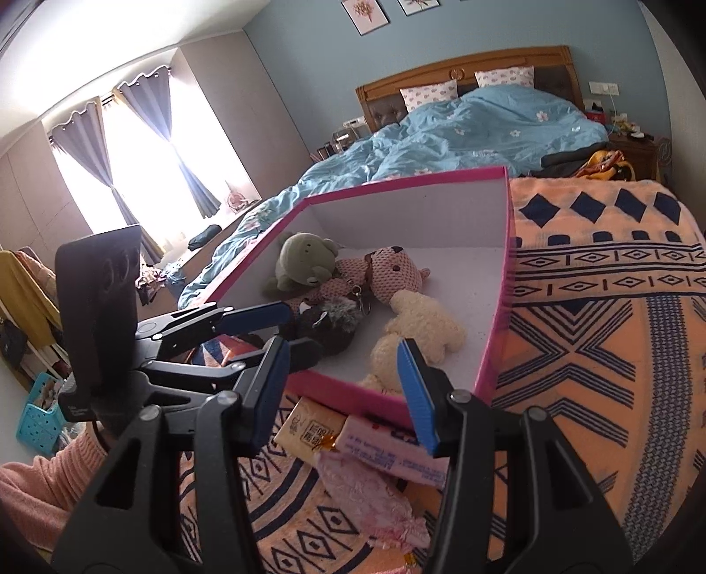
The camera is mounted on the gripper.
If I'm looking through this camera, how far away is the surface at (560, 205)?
The surface at (560, 205) lies at roughly 28.2 centimeters from the camera.
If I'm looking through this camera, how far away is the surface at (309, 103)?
The surface at (309, 103) lies at roughly 233.8 centimeters from the camera.
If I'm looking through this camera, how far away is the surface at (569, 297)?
The surface at (569, 297) lies at roughly 19.4 centimeters from the camera.
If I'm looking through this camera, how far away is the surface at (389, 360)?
The surface at (389, 360) lies at roughly 20.2 centimeters from the camera.
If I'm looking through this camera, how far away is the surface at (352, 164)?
The surface at (352, 164) lies at roughly 144.3 centimeters from the camera.
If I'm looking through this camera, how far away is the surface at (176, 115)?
The surface at (176, 115) lies at roughly 192.5 centimeters from the camera.
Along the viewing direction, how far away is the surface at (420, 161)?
Along the camera's viewing axis, the surface at (420, 161) is 87.8 centimeters out.
